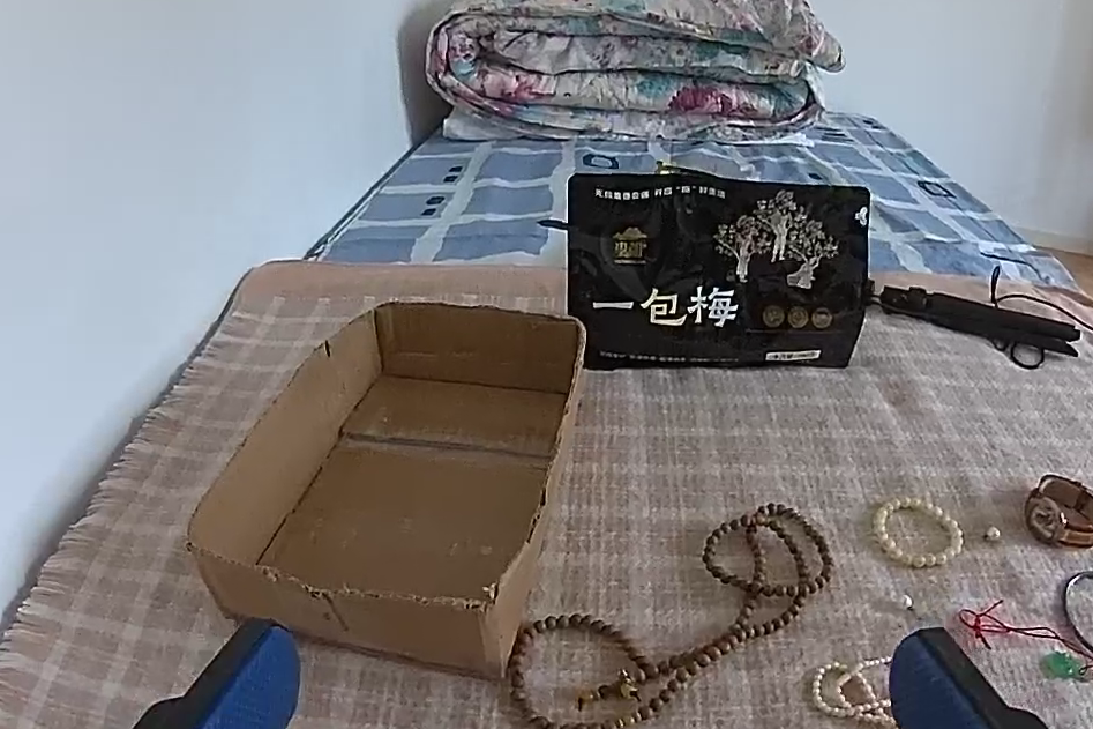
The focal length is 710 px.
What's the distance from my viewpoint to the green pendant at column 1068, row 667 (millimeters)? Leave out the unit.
314
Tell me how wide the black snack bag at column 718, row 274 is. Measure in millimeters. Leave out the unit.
148
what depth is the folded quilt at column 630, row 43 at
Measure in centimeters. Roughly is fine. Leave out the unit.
112
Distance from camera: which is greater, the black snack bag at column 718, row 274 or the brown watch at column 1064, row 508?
black snack bag
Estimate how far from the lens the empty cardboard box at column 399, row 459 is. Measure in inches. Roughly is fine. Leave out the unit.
18
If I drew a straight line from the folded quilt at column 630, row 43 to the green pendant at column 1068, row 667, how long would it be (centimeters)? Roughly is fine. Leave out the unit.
115
